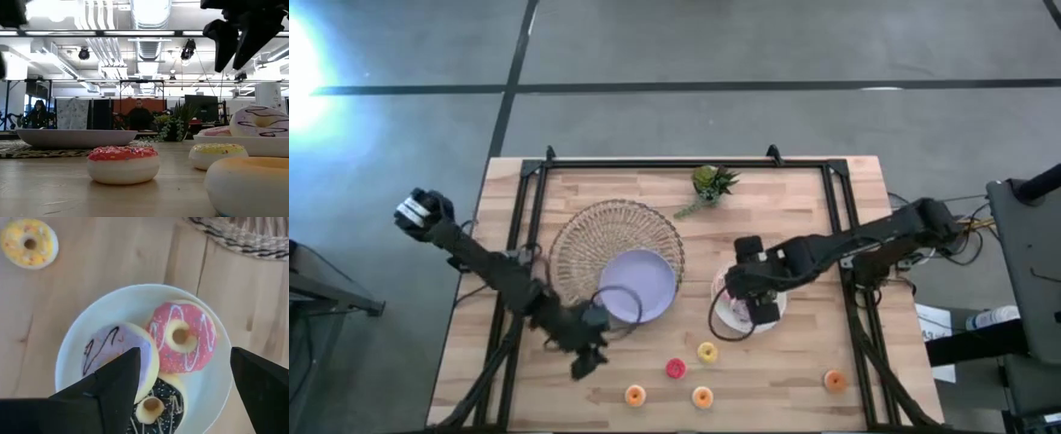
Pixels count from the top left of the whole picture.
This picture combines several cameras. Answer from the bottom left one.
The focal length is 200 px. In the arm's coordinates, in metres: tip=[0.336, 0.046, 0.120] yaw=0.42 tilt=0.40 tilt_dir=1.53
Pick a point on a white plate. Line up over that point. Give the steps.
White plate: pixel (98, 316)
Spot straight below the gripper: (165, 341)
Offset right in the image ≈ -0.070 m
Offset up in the image ≈ 0.026 m
Image right, in the arm's axes = (cos(yaw), sin(yaw)) = (cos(0.42), sin(0.42)) = (0.913, 0.408)
Image up, in the arm's axes = (-sin(yaw), cos(yaw)) = (-0.408, 0.913)
Move = offset right × image right + offset up × image up = -0.070 × (0.913, 0.408) + 0.026 × (-0.408, 0.913) = (-0.075, -0.005) m
Goal = tip + move = (0.336, 0.046) + (-0.075, -0.005) = (0.261, 0.041) m
Length of the move = √((-0.075)² + (-0.005)²) = 0.075 m
Lined up before the move (within 0.02 m)? 0.075 ≥ 0.02, so no
